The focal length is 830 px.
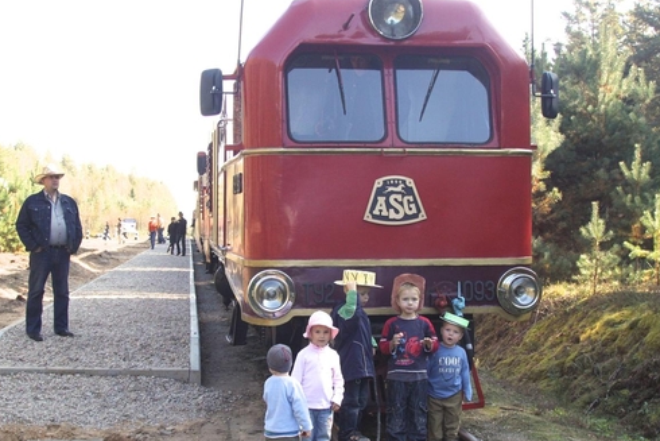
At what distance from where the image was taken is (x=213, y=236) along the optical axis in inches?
484

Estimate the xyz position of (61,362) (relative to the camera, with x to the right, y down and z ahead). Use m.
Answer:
(-2.84, 1.49, 8.62)

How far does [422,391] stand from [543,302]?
20.2ft

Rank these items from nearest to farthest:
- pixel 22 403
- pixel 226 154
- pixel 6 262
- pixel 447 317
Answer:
pixel 447 317
pixel 22 403
pixel 226 154
pixel 6 262

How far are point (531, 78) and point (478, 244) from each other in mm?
1424

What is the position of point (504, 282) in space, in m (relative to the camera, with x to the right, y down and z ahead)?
(1.33, 0.48, 6.38)

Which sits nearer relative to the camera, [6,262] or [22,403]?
[22,403]

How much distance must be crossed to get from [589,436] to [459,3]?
3.66m

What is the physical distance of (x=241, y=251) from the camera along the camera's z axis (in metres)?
6.54

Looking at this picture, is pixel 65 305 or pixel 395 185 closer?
pixel 395 185

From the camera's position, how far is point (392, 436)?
5.87 meters

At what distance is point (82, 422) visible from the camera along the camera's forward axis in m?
6.76

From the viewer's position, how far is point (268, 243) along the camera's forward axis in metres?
6.09

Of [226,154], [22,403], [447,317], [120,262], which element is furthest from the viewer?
[120,262]

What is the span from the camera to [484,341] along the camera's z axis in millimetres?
12253

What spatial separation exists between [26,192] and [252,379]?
71.7 ft

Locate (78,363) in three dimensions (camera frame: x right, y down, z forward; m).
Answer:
(-2.65, 1.51, 8.62)

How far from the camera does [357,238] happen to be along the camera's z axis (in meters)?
6.24

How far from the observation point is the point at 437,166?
635 cm

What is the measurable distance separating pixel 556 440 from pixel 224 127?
549 centimetres

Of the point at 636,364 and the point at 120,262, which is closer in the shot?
the point at 636,364

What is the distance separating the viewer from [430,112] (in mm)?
6499

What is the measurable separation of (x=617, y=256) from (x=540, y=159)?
2.07 metres
